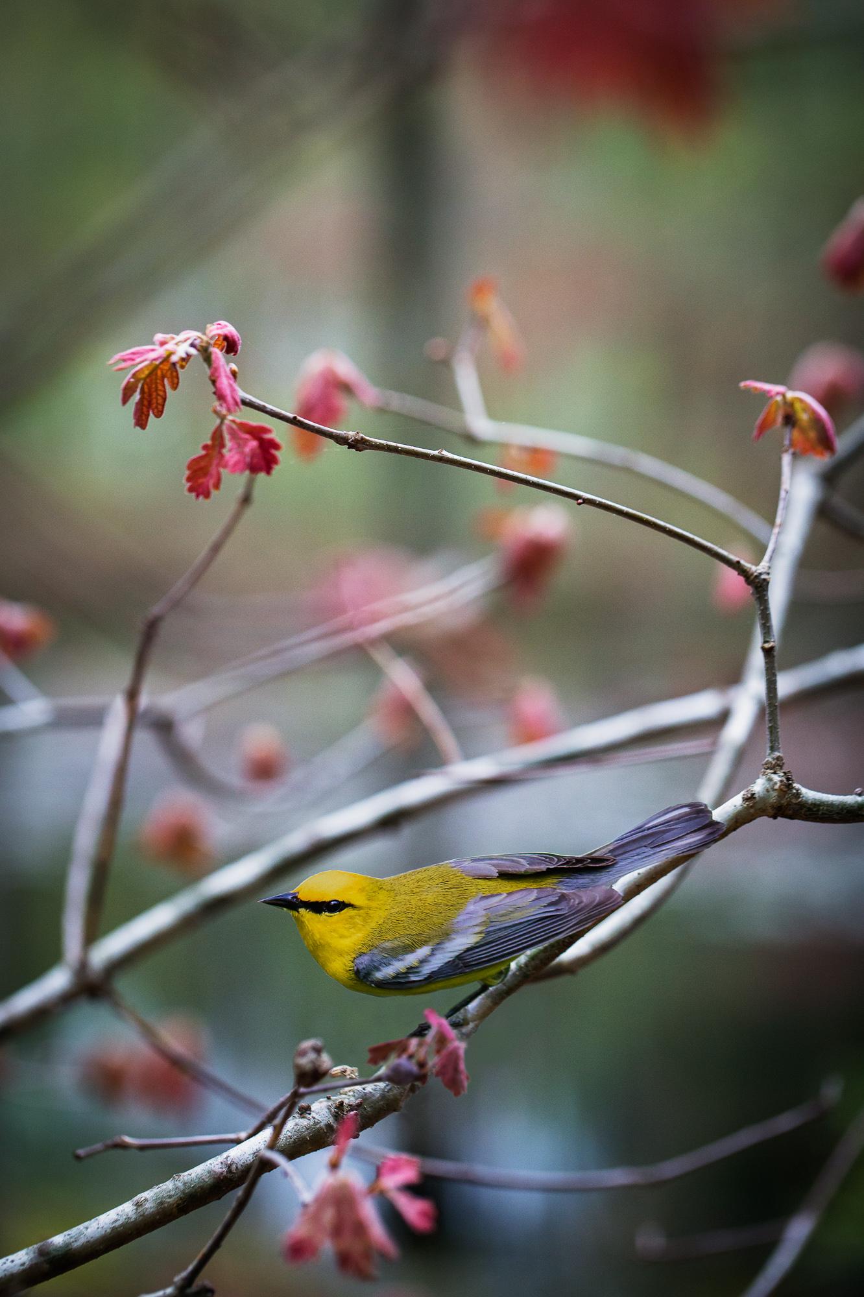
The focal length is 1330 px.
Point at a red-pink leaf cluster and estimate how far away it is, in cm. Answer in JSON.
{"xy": [226, 390], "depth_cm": 32.3}
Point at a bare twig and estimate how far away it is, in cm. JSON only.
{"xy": [508, 477], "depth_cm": 31.7}
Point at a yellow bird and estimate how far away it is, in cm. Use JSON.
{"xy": [473, 906], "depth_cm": 35.4}
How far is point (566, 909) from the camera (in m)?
0.337
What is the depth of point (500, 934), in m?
0.343
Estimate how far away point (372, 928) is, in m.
0.350
